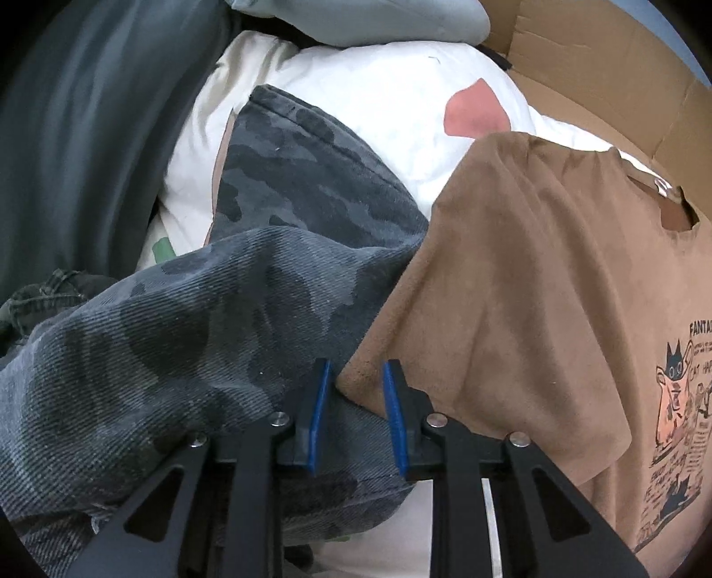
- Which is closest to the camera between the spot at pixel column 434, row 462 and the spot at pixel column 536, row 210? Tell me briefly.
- That's the spot at pixel column 434, row 462.
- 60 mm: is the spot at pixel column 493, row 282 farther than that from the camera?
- yes
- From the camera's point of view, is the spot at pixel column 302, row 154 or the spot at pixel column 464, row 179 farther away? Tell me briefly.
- The spot at pixel column 302, row 154 is further.
